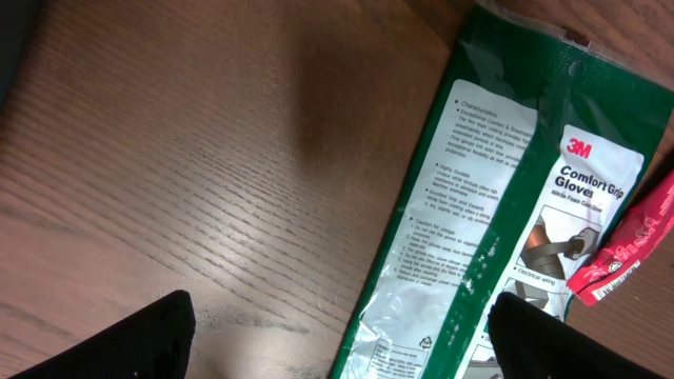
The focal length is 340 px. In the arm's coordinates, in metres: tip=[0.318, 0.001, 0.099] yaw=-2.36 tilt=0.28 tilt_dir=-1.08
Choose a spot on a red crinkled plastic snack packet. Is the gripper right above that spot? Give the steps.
Red crinkled plastic snack packet: at (642, 231)
Where the gripper would land: (323, 212)
Offset right in the image ≈ 0.189 m
Offset up in the image ≈ -0.010 m
Image right, in the arm's axes = (cos(yaw), sin(yaw)) = (cos(-2.36), sin(-2.36)) = (-0.710, -0.704)
Image up, in the arm's axes = (-sin(yaw), cos(yaw)) = (0.704, -0.710)
Move = offset right · image right + offset up · image up = 0.189 · (-0.710, -0.704) + (-0.010) · (0.704, -0.710) = (-0.141, -0.126) m
Goal = tip + move = (0.318, 0.001) + (-0.141, -0.126) = (0.177, -0.125) m
Distance to move = √((-0.141)² + (-0.126)²) = 0.189 m
Lined up (within 0.02 m)? 0.189 ≥ 0.02, so no
